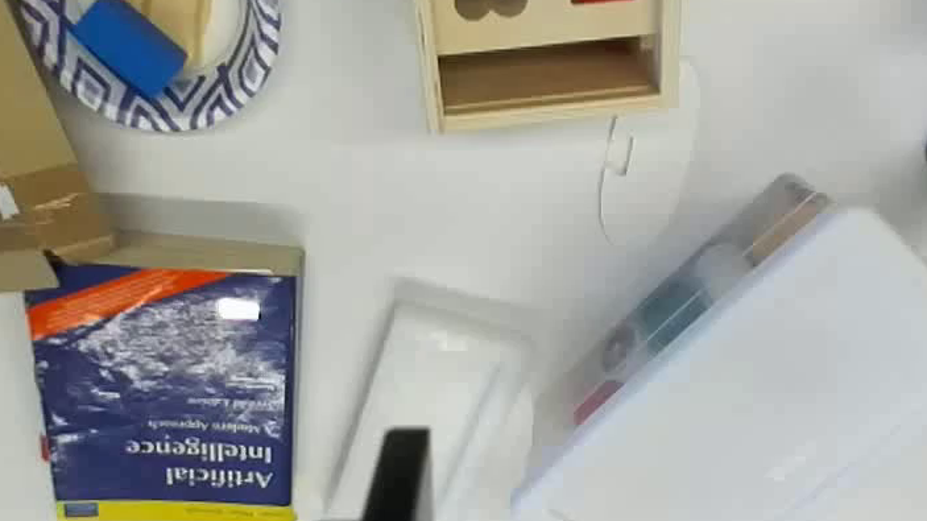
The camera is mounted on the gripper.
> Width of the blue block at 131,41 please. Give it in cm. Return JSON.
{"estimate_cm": 4.3}
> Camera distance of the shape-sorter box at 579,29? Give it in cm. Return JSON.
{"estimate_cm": 51.7}
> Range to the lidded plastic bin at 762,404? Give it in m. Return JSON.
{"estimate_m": 0.634}
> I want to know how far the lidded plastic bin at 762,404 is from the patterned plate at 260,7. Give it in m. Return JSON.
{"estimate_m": 0.405}
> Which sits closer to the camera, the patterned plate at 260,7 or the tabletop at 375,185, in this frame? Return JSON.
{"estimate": "patterned plate"}
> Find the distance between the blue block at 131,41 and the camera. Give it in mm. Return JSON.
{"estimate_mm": 596}
